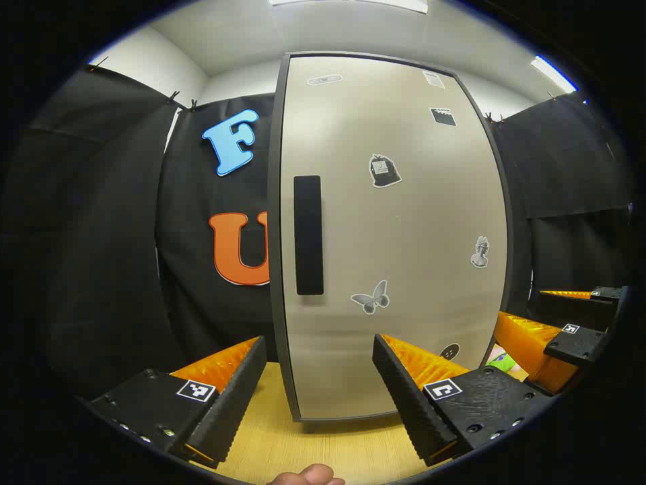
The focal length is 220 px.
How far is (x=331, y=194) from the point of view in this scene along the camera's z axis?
250 mm

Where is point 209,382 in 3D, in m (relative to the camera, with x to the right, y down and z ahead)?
(-0.056, 0.077, 0.073)

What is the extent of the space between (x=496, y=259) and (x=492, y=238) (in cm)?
3.9

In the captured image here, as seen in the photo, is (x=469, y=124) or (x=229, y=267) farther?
(x=229, y=267)

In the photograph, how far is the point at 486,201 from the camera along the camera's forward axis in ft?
0.84

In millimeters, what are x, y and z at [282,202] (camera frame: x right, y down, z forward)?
(-49, -54, 250)

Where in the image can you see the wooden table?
(311, 447)

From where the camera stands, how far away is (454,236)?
0.26m

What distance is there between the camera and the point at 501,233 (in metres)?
0.26

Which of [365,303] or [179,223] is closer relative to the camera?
[365,303]

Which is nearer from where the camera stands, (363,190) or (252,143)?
(363,190)

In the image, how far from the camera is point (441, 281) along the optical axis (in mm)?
254

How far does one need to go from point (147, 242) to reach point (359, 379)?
812 mm

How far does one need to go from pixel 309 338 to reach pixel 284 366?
0.07m

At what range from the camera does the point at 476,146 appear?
0.26 meters

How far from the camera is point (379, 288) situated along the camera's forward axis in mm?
251

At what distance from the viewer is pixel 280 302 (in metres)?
0.25

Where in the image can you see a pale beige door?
[392,236]

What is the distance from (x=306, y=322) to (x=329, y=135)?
10.86 inches
